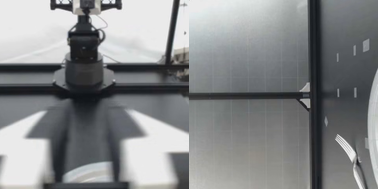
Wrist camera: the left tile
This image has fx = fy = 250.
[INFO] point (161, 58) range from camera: 93 centimetres
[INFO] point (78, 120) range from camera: 64 centimetres
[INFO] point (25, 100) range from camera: 72 centimetres
